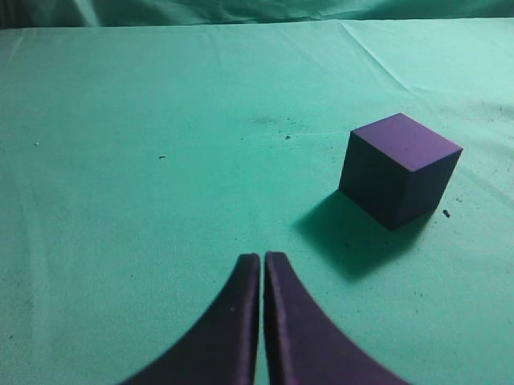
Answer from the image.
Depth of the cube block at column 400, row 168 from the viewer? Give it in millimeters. 276 mm
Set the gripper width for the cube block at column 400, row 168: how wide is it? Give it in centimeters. 8.5 cm
